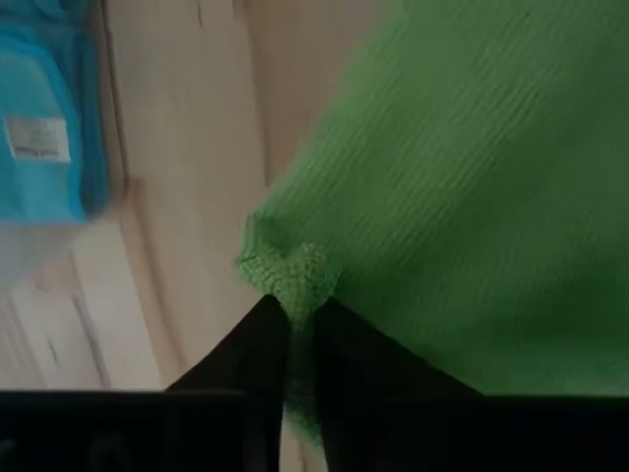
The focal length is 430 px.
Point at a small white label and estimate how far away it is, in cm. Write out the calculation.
Location: (38, 137)
Endpoints: (9, 139), (68, 141)
Size in pixels = sqrt((68 - 9)^2 + (141 - 139)^2) = 59 px
Physical size: about 2.6 cm
Depth = focal length * physical size / size in pixels = 430 * 2.6 / 59 = 18.9 cm
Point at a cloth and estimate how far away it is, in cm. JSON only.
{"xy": [29, 59], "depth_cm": 17.6}
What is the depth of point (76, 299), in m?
0.275
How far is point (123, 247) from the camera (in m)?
0.246
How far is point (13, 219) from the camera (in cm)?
21.8
